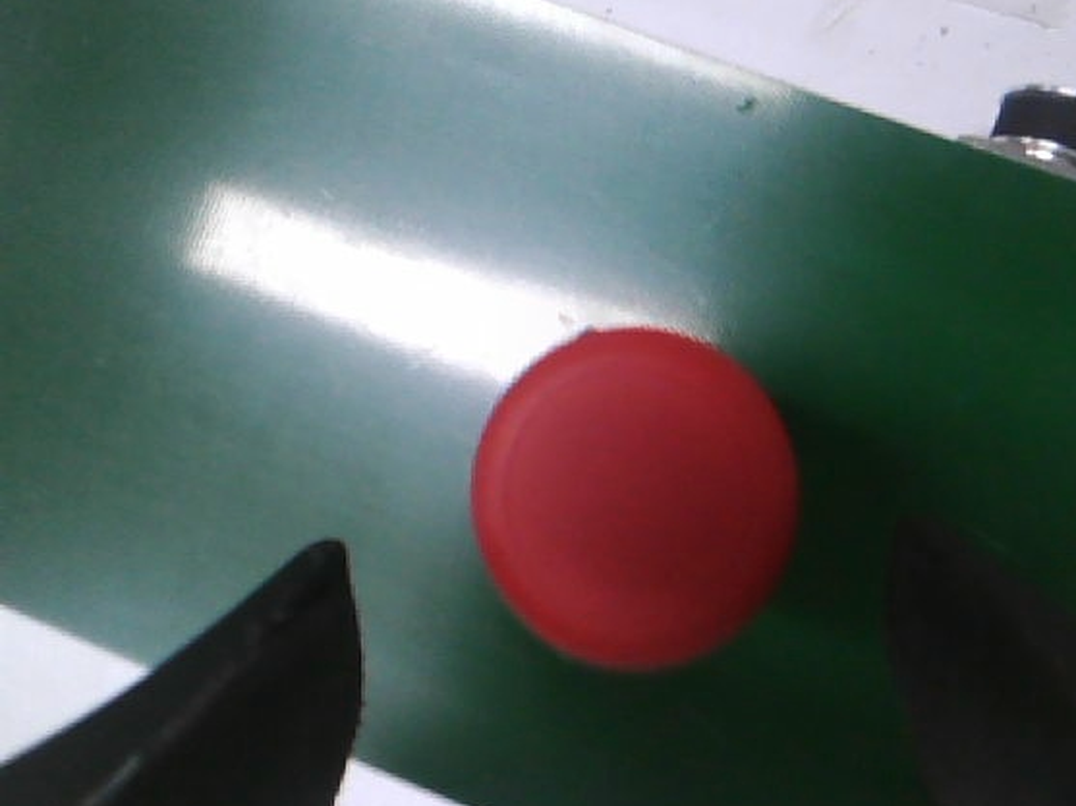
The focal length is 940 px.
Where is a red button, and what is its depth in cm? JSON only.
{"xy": [638, 482], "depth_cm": 12.1}
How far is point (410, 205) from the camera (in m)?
0.192
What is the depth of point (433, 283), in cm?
19.1
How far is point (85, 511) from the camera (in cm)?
19.3
